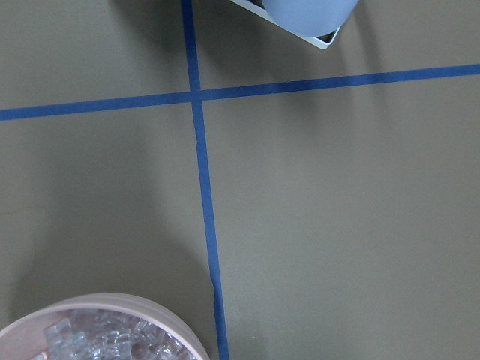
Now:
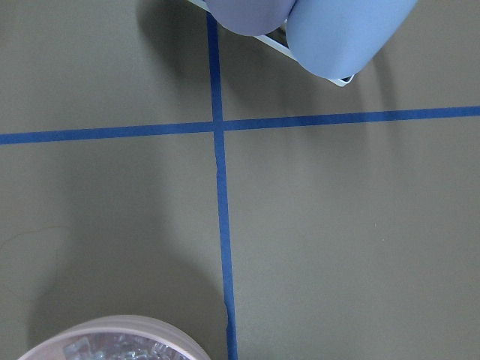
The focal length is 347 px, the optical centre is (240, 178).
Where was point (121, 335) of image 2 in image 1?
[103, 314]
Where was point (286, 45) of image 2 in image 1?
[262, 6]
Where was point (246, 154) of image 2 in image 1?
[226, 124]
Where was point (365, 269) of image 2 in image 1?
[354, 239]
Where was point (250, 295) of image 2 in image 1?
[237, 269]
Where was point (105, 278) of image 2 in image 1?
[86, 258]
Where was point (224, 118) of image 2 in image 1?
[202, 87]
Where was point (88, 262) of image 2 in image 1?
[68, 242]
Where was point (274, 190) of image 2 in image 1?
[257, 160]
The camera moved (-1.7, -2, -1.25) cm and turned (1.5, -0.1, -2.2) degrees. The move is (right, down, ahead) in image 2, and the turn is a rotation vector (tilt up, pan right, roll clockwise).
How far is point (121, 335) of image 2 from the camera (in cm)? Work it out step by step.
In image 1: (103, 314)
Lens distortion: small
Corrected for the turn = (103, 314) rotated by (-1.5, 0.1, 2.2) degrees = (97, 319)
Shift in x = 97 - 121 = -24 px
Pixels from centre = 97 - 240 = -143 px
Depth = (focal length × move right - pixels from centre × move ahead) / shift = (347 × (-1.7) - (-143) × (-1.25)) / (-24) = (-589.9 - 178.75) / (-24) = -768.65 / (-24) = 32.0 cm
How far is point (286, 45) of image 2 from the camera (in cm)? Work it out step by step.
In image 1: (262, 6)
Lens distortion: small
Corrected for the turn = (262, 6) rotated by (-1.5, 0.1, 2.2) degrees = (269, 18)
Shift in y = 18 - 45 = -27 px
Pixels from centre = 18 - 178 = -160 px
Depth = (focal length × move down - pixels from centre × move ahead) / shift = (347 × (-2) - (-160) × (-1.25)) / (-27) = (-694 - 200) / (-27) = -894 / (-27) = 33.1 cm
